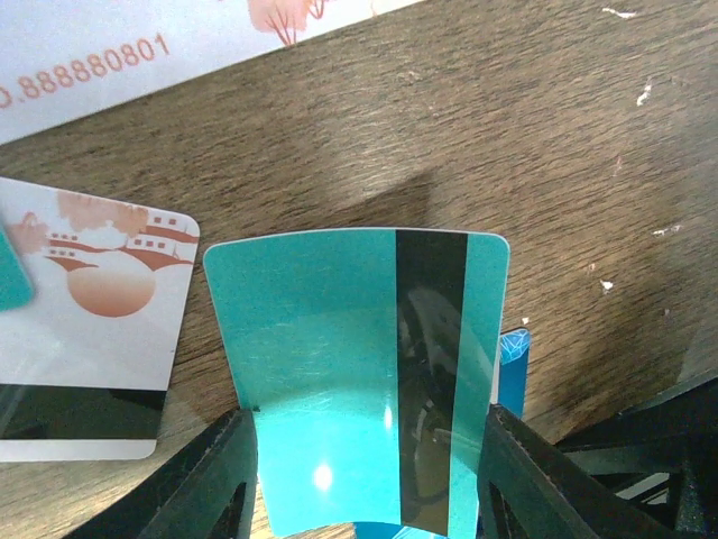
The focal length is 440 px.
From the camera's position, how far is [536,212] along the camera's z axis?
0.096m

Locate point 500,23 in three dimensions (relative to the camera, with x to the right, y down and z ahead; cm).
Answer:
(2.3, -4.3, 7.4)

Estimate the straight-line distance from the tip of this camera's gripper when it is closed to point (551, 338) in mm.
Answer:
57

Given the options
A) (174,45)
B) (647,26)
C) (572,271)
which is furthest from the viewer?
(572,271)

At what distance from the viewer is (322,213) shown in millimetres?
80

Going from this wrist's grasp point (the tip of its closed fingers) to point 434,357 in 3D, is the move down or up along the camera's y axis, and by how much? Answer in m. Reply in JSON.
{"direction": "up", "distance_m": 0.018}

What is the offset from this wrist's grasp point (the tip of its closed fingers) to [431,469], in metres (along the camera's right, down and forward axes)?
(0.015, 0.009, 0.003)

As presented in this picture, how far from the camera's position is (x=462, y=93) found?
0.256 feet

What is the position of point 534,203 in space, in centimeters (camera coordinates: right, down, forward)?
(3.7, -1.5, 9.4)

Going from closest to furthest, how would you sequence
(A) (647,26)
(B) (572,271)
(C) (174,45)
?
(C) (174,45), (A) (647,26), (B) (572,271)

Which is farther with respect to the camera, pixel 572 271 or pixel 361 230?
pixel 572 271

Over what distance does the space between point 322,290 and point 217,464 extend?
33mm

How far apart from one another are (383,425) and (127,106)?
7.3 cm

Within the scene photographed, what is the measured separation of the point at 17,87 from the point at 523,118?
3.19 inches

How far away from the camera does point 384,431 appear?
0.092 meters

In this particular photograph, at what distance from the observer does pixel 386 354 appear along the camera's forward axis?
0.084 metres

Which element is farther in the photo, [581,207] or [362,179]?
[581,207]

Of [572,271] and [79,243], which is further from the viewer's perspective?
[572,271]

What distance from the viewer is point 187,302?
7.9cm

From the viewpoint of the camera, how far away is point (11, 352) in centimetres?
7.2

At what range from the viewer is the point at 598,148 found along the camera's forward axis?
0.093 m

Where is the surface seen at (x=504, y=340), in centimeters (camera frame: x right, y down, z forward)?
(3.5, 1.7, 11.0)

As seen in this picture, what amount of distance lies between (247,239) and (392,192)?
2.8cm

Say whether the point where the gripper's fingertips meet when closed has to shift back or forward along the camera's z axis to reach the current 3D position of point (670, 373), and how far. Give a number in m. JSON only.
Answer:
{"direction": "forward", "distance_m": 0.050}

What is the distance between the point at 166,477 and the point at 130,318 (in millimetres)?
28

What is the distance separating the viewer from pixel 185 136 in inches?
2.63

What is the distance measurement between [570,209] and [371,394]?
0.060 m
